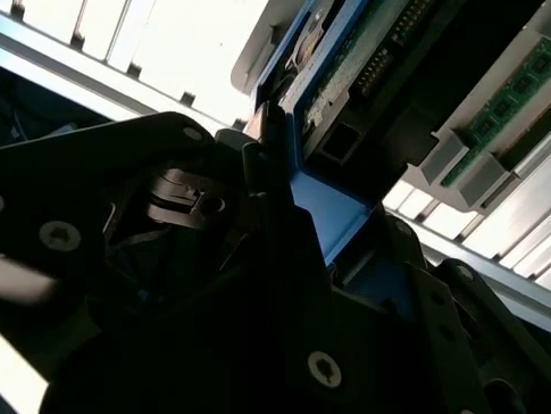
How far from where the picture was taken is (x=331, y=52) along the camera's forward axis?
5.49 inches

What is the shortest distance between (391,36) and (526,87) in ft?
0.679

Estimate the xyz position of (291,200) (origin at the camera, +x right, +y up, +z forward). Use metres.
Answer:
(0.004, 0.002, 0.104)

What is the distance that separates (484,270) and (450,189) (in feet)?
0.327

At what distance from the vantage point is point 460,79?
104mm

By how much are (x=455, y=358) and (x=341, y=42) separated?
95 millimetres

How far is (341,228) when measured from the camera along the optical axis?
0.421ft

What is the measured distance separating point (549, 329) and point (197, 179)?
1.415ft

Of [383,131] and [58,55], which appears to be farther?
[58,55]

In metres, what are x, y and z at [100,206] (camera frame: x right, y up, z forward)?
(-0.031, 0.000, 0.080)

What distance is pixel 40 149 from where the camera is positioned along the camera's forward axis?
0.276 ft

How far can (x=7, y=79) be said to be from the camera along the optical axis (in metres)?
1.128

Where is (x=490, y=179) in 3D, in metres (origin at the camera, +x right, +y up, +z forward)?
(0.146, 0.019, 0.307)

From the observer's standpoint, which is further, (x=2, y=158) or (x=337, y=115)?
(x=337, y=115)

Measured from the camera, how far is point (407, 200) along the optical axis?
0.347 m

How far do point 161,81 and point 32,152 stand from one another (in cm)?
23.0

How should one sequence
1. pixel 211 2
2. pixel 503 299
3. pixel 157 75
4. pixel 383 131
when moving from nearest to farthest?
pixel 383 131 → pixel 211 2 → pixel 157 75 → pixel 503 299

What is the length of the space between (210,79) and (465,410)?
26.3cm

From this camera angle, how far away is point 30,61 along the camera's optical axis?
289 millimetres

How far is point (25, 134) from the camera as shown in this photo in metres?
1.208

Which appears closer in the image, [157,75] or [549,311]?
[157,75]

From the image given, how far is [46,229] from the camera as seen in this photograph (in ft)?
0.231

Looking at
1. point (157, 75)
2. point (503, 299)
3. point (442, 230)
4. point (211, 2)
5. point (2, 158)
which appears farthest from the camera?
point (503, 299)
